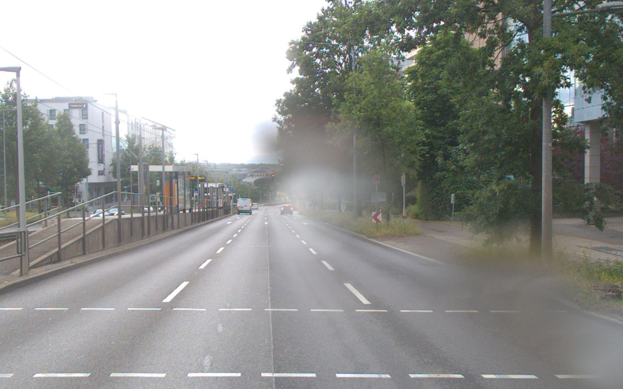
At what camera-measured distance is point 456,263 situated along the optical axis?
737 inches

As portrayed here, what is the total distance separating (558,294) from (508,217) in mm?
4746

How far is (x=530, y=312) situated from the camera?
34.7 ft

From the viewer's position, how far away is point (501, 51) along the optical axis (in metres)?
17.8

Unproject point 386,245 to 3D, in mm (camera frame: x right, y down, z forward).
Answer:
(3065, 1984, 28248)

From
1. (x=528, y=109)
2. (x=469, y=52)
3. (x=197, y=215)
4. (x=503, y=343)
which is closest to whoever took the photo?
(x=503, y=343)

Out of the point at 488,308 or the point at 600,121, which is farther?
the point at 600,121

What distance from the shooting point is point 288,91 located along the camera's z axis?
49909 millimetres

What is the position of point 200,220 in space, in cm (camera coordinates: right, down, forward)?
(-868, 190, 5318)

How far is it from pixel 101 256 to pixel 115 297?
7.78 meters

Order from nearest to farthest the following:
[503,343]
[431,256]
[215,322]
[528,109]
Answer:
[503,343], [215,322], [528,109], [431,256]

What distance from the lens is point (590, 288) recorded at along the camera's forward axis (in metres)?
11.7

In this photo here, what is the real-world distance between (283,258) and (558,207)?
26.3 feet

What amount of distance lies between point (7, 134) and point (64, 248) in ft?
190

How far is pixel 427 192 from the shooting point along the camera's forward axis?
170 feet

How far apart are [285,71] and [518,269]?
1358 inches

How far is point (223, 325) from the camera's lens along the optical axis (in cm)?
899

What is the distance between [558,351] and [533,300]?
4374mm

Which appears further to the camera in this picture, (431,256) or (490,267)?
(431,256)

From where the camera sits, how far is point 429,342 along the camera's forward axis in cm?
811

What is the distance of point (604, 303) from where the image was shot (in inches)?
433

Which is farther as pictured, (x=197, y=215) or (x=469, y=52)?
(x=197, y=215)

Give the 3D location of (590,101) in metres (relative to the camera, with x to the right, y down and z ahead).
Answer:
(7.26, -2.31, 18.32)
